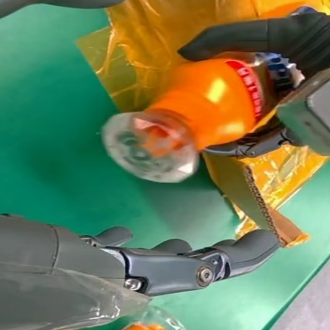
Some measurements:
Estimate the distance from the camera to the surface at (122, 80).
Measured from the camera, the surface at (122, 80) is 289 millimetres away.

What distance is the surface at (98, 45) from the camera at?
The distance from the camera to the surface at (98, 45) is 272 millimetres.

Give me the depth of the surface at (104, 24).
The distance from the camera to the surface at (104, 24) comes out to 270 millimetres.

